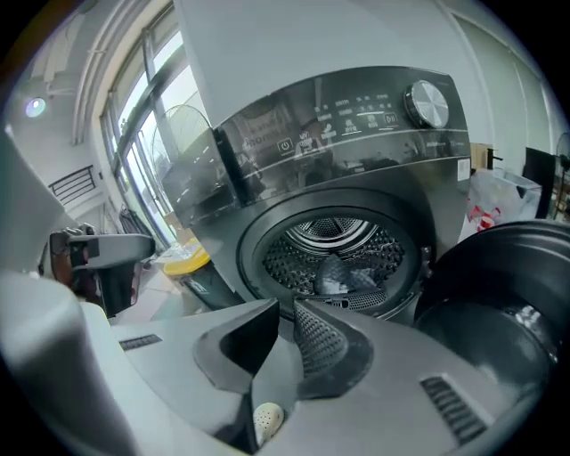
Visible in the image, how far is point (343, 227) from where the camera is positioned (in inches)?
28.02

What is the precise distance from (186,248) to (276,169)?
31.09 inches

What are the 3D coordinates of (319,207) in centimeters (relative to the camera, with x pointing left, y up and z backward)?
(-5.3, 3.7, -19.8)

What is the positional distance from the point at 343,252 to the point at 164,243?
10.815 ft

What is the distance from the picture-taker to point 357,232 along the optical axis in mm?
683

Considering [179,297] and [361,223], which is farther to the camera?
[179,297]

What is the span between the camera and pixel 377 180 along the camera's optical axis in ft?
0.497

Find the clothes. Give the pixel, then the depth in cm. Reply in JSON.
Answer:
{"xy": [343, 274], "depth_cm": 53.2}

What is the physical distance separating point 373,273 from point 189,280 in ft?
2.843

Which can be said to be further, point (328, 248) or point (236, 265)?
point (328, 248)

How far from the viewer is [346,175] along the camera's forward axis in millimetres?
158

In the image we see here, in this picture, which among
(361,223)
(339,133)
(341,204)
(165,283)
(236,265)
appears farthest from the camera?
(165,283)

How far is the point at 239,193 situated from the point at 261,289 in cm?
29.9

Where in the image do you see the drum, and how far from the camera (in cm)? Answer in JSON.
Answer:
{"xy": [338, 234], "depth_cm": 73.7}

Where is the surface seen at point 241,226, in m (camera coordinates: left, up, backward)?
(0.078, 0.010, -0.245)

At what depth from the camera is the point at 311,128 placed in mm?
137

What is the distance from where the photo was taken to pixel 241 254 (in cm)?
29.4

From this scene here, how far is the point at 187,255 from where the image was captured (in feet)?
1.949

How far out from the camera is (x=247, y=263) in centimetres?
31.3
